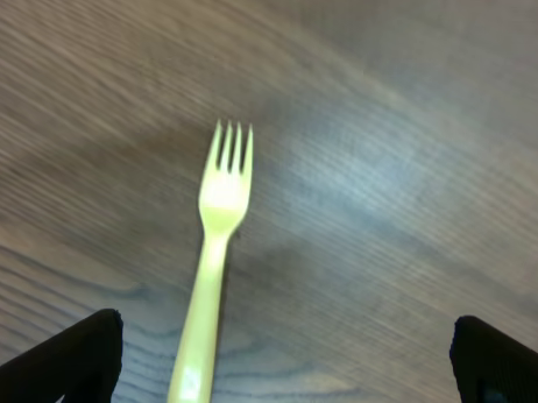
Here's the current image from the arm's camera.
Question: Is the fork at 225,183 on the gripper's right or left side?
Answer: With respect to the fingers, the fork at 225,183 is located on the left.

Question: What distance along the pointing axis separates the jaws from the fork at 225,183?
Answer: The gripper's remaining advance to be level with the fork at 225,183 is 111 mm.

